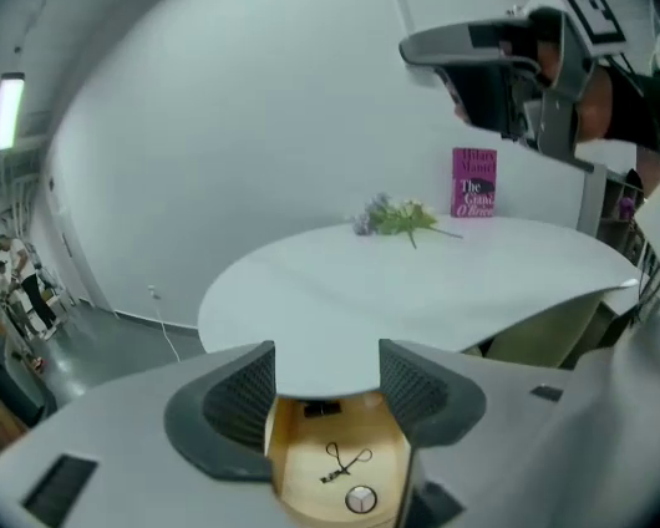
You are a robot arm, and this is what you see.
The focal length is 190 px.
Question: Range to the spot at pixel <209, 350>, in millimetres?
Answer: About 225 millimetres

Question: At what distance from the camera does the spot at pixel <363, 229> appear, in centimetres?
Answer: About 54.2 centimetres

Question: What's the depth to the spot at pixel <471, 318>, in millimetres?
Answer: About 219 millimetres

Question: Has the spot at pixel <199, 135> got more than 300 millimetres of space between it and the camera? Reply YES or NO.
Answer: YES

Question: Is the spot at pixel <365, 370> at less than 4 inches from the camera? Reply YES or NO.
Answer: NO

